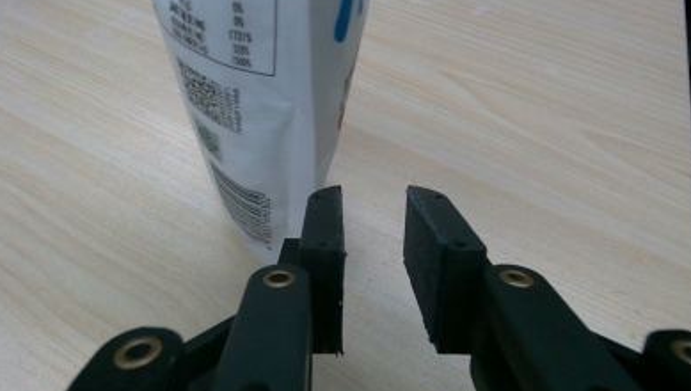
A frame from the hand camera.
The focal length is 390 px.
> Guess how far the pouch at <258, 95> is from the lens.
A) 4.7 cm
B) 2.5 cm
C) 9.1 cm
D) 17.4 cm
C) 9.1 cm
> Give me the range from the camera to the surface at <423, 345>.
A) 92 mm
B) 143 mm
B) 143 mm
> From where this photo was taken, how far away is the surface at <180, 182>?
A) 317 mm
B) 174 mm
B) 174 mm
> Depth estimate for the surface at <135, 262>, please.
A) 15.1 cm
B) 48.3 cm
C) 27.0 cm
A) 15.1 cm
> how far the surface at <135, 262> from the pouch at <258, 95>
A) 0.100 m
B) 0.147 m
A) 0.100 m
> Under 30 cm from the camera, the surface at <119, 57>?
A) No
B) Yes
B) Yes
